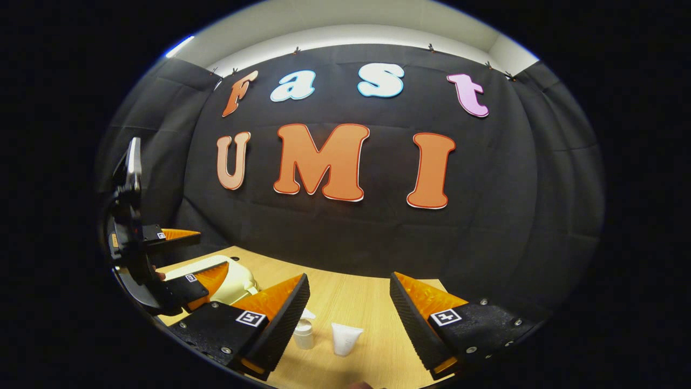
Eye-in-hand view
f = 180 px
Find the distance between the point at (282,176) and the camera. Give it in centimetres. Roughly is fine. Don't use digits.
sixty-five centimetres
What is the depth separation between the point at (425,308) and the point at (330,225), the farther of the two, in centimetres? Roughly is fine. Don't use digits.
fifty-seven centimetres
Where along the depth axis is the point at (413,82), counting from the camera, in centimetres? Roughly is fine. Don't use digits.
forty-nine centimetres
